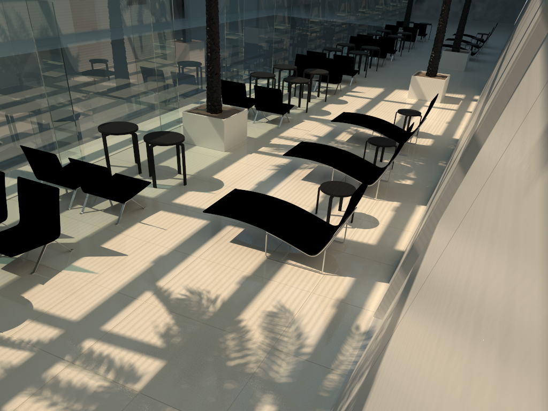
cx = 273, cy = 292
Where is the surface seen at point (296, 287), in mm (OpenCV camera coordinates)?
(277, -58, 5809)

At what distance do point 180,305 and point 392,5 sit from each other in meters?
25.2

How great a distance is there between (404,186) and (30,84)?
6.45m

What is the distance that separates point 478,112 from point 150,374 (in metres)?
5.09

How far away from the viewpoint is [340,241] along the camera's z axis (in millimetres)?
6835

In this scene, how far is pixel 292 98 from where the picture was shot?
13.6 meters

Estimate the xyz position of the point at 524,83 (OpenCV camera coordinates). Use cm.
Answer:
(93, -78, 173)

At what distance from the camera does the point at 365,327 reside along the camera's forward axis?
524 cm

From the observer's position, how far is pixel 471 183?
1763 mm

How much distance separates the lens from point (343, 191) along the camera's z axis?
23.0 feet

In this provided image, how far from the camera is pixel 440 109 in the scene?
13.4 m

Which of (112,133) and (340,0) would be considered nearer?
(112,133)

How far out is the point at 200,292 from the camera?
5.61m

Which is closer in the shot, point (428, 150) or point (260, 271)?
point (260, 271)

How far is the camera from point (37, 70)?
23.5 feet

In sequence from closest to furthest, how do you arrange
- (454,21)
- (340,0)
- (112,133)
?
(112,133), (340,0), (454,21)

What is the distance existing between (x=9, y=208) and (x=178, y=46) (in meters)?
5.32

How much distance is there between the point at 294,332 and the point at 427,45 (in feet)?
80.4

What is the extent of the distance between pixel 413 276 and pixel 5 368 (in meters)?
4.01

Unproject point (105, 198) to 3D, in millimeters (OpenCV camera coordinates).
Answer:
(-2485, -1388, 6888)

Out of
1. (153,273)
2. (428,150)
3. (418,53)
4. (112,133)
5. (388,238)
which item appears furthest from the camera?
(418,53)

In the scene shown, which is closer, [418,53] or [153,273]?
[153,273]

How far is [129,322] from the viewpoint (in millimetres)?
5104
